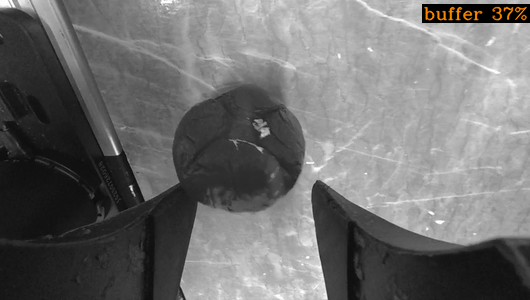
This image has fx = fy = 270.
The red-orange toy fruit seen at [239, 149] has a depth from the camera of 11 centimeters.
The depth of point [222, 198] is 12 centimeters.
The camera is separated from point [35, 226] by 13 centimeters.
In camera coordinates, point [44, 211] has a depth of 13 centimeters.
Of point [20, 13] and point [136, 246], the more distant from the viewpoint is point [20, 13].
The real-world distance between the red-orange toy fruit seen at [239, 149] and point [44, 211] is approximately 11 centimeters.
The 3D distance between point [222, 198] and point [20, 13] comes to 12 centimeters.
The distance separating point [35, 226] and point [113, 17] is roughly 11 centimeters.
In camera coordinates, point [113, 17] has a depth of 12 centimeters.
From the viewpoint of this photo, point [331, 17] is 12 centimeters away.
